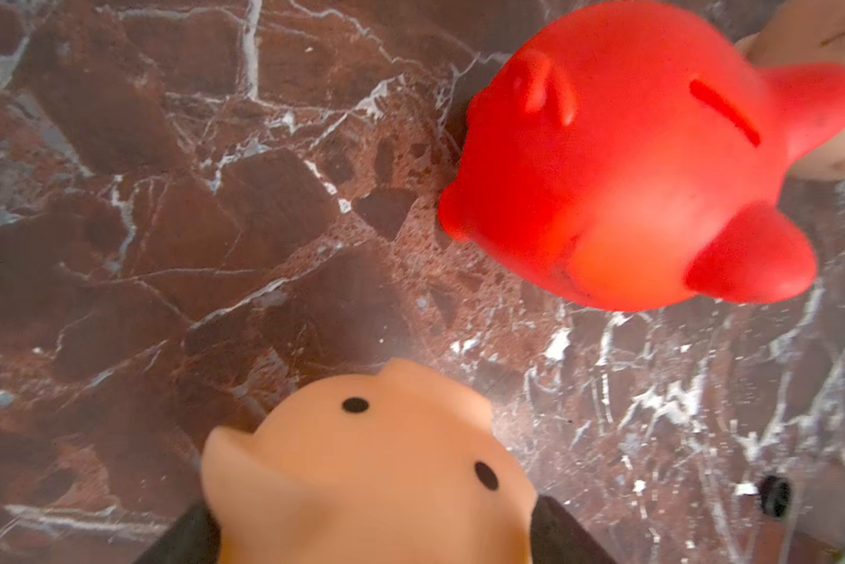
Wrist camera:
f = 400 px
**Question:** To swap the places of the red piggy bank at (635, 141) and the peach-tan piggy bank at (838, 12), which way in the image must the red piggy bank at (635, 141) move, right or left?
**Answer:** right

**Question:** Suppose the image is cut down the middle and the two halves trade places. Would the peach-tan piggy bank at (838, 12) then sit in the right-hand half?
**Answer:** no

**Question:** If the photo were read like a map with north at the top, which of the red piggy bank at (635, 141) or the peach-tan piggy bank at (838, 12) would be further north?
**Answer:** the peach-tan piggy bank

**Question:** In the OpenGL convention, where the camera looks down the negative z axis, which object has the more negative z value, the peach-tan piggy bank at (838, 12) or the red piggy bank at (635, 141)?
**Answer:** the peach-tan piggy bank

